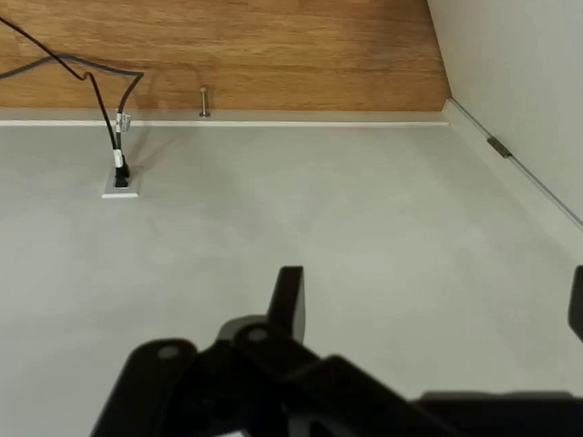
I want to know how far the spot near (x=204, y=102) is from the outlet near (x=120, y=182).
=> 39 cm
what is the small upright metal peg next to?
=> The pale edge of the brown surface
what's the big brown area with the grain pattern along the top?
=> It's a wood-grained surface.
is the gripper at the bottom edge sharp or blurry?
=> A bit blurry
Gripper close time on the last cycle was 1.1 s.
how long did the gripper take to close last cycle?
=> It took 1.1 s to close.
